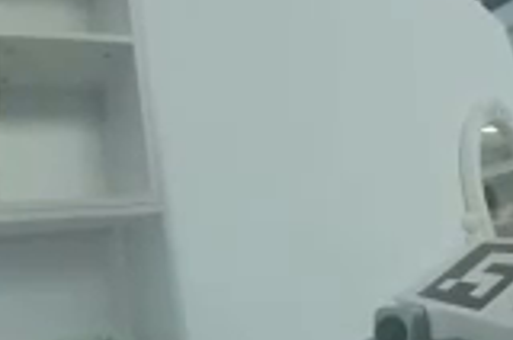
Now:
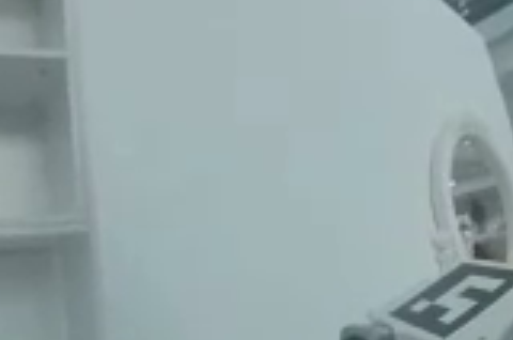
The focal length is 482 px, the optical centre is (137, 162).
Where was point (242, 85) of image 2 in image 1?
[286, 70]
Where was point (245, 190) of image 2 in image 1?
[293, 173]
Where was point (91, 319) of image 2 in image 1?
[169, 298]
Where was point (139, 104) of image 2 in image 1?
[191, 88]
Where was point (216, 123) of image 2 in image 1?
[264, 108]
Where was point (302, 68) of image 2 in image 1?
[341, 55]
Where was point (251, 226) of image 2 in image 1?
[300, 208]
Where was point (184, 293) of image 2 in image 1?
[240, 274]
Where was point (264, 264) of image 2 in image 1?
[313, 245]
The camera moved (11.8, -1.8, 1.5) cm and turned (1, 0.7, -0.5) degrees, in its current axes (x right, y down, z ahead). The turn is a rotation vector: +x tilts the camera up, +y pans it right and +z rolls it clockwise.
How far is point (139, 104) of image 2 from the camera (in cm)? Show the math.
Same point in image 1: (191, 88)
Lens distortion: small
With the camera's turn undone = (191, 88) rotated by (-1, -0.7, 0.5) degrees = (186, 97)
Shift in x = 186 - 139 = 47 px
Pixels from centre = 186 - 137 = 49 px
Depth = (focal length × move right - pixels from centre × move ahead) / shift = (482 × 11.8 - 49 × 1.5) / 47 = (5687.6 - 73.5) / 47 = 5614.1 / 47 = 119.4 cm
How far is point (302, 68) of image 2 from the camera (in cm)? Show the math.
Same point in image 1: (341, 55)
Lens distortion: too large to triangulate
Depth by eye ≈ 144.9 cm
